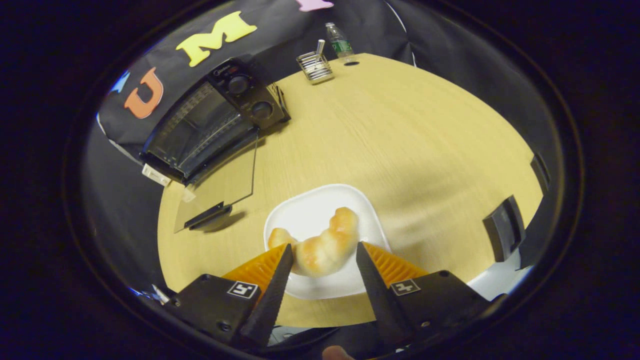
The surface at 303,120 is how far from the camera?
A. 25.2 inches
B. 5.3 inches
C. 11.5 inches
C.
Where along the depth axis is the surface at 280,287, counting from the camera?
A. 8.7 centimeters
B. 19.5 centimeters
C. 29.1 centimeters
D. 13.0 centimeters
A.
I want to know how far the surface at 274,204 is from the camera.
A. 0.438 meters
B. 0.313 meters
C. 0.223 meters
C.
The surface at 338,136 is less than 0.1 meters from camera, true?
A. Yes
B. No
B.
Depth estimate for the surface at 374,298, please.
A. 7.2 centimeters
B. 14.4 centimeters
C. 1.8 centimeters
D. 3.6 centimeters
A.
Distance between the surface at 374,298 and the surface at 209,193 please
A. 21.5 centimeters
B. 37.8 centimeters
B.
